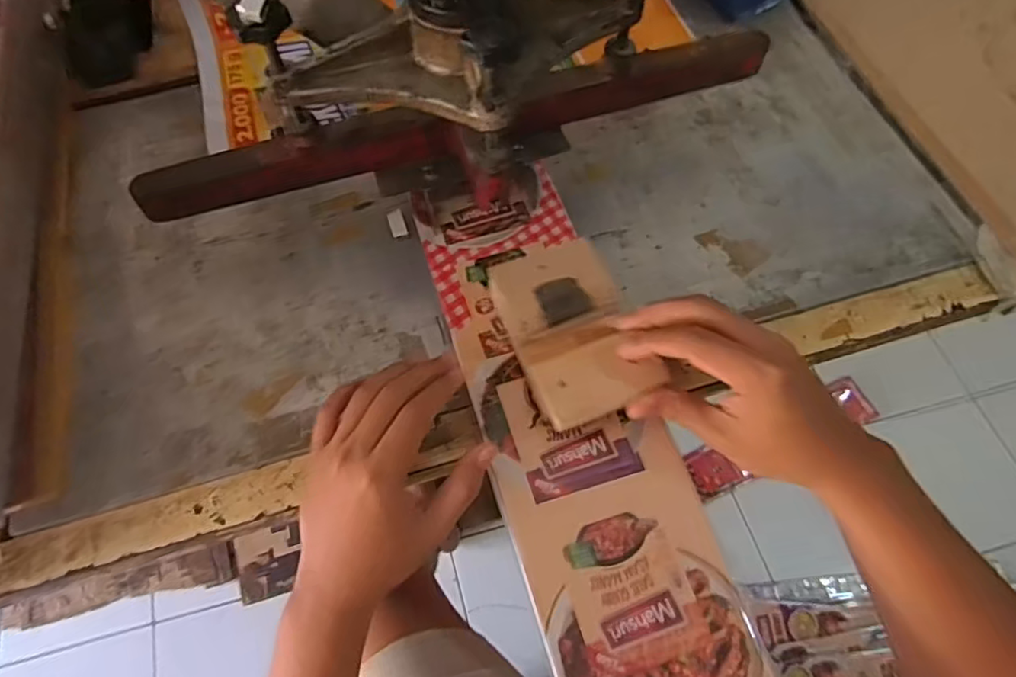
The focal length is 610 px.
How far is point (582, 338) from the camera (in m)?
0.409
